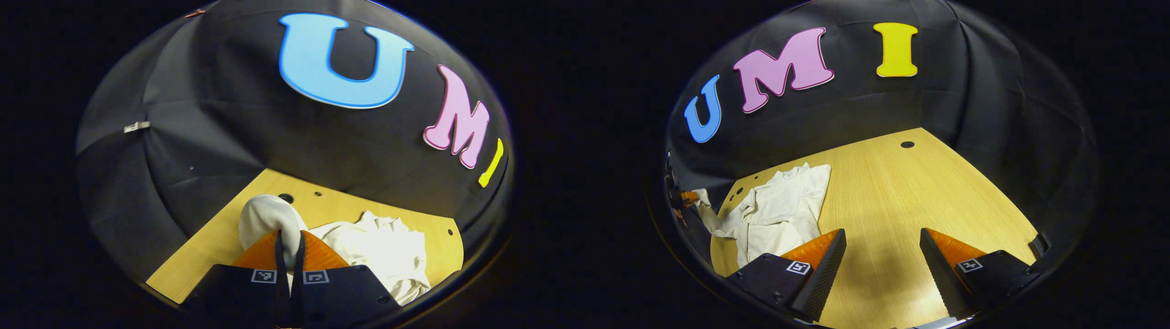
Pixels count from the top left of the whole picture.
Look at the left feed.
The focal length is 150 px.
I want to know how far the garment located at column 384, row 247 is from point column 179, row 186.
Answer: around 751 mm
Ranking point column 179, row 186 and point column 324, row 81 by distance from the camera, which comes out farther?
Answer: point column 179, row 186
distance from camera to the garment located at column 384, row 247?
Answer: around 309 mm
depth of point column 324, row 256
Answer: around 87 mm
